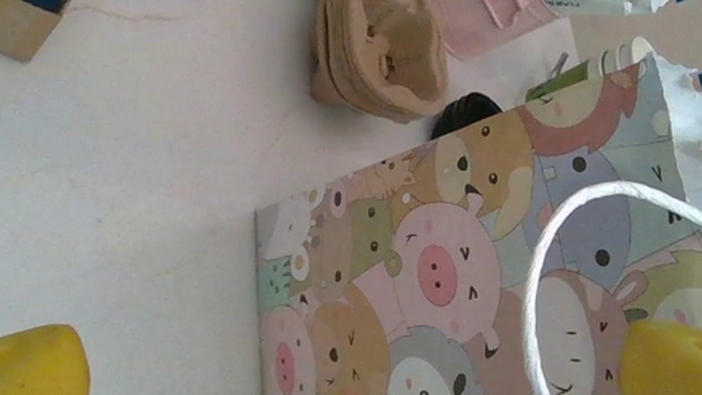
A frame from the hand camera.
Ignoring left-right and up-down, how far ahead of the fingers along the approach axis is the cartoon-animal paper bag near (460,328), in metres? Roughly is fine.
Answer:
That'd be 0.12 m.
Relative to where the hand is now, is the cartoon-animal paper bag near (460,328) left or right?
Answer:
Right, as far as I can tell.
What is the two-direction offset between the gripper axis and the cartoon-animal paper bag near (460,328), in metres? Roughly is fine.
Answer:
Move the gripper 0.05 m right and 0.11 m down.
